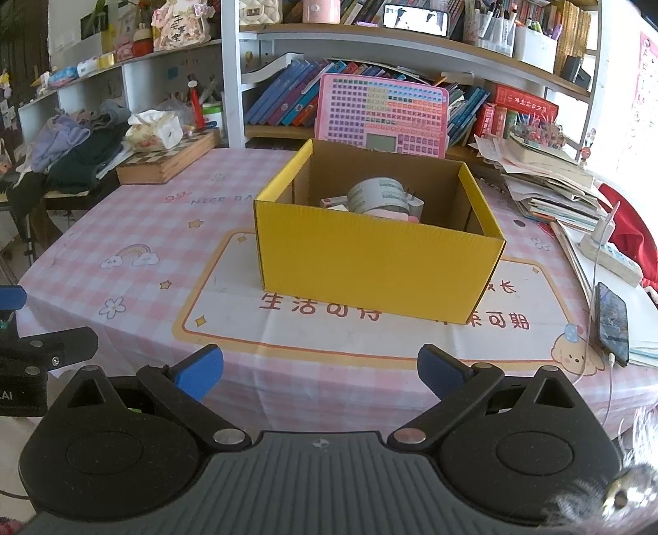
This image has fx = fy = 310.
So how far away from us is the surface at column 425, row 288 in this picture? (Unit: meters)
About 0.303 m.
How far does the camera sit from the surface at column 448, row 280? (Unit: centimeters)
About 28.9 cm.
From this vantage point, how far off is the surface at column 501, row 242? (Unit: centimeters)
About 24.7 cm.
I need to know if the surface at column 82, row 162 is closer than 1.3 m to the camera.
Yes.
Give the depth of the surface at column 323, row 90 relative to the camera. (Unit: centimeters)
About 65.6 cm.
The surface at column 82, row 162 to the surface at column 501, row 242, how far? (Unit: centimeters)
About 87.1 cm.
